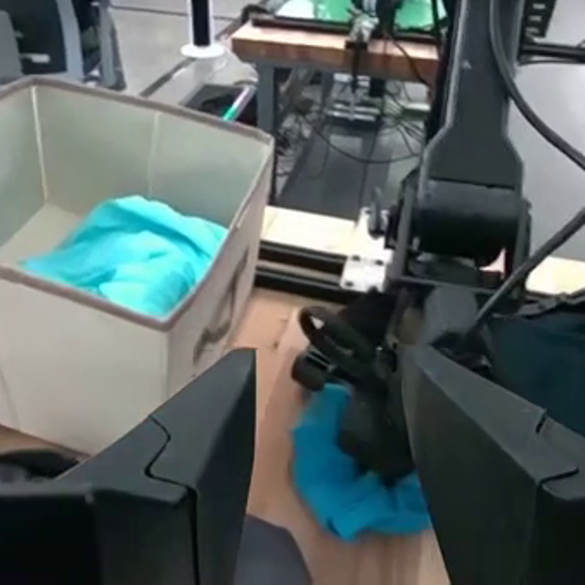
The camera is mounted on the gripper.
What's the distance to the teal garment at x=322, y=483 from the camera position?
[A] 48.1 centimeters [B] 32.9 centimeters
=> [A]
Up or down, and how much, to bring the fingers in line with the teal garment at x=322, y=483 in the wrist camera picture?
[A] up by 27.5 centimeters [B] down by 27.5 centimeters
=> [B]
